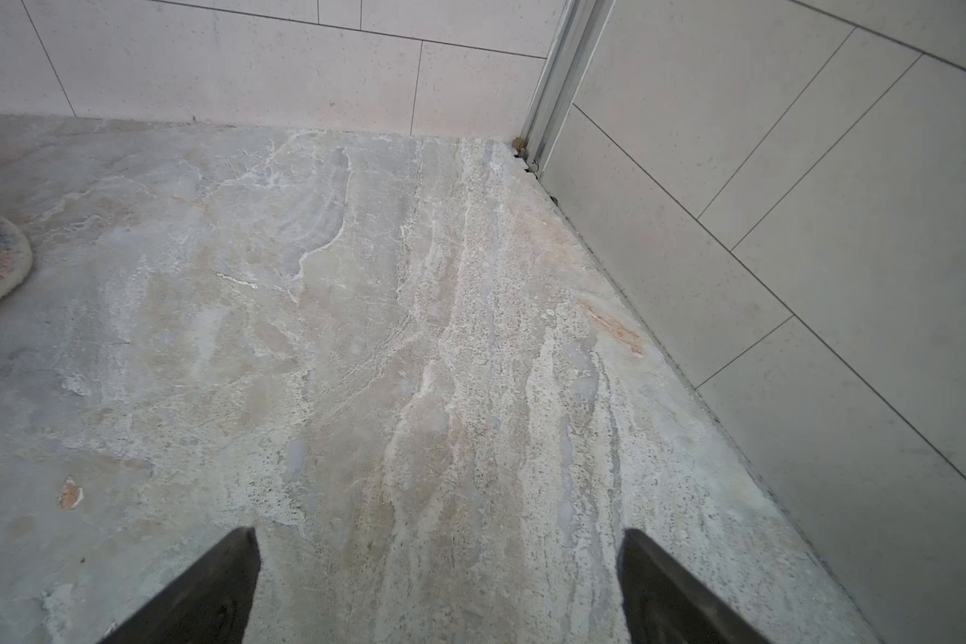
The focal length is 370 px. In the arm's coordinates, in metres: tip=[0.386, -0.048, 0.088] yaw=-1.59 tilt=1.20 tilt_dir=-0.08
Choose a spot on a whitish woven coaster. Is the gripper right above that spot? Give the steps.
Whitish woven coaster: pixel (5, 264)
Going straight down, the gripper lands at: (393, 604)
Offset right in the image ≈ -0.220 m
Offset up in the image ≈ 0.140 m
Image right, in the arm's axes = (cos(yaw), sin(yaw)) = (cos(-1.59), sin(-1.59)) = (-0.019, -1.000)
Image up, in the arm's axes = (-sin(yaw), cos(yaw)) = (1.000, -0.019)
Move = offset right × image right + offset up × image up = -0.220 × (-0.019, -1.000) + 0.140 × (1.000, -0.019) = (0.144, 0.217) m
Target = tip + move = (0.386, -0.048) + (0.144, 0.217) = (0.530, 0.169) m
Distance to move = √(0.144² + 0.217²) = 0.260 m
Lined up (within 0.02 m)? 0.260 ≥ 0.02, so no
